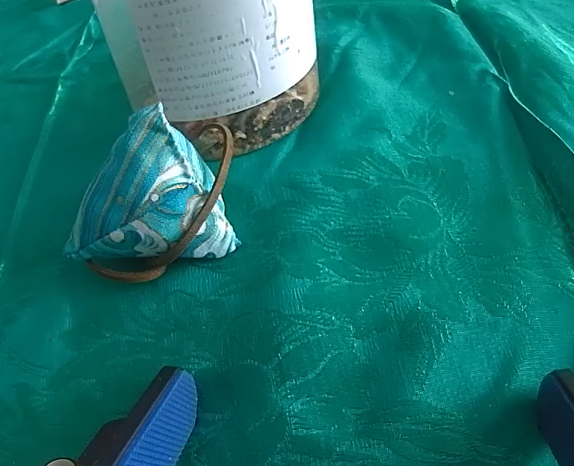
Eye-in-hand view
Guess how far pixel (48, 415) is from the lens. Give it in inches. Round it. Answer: 5 inches.
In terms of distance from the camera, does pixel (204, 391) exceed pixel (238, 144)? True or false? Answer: False.
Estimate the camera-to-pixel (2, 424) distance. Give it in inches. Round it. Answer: 5 inches.
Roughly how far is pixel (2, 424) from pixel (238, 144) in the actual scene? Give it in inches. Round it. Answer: 5 inches.
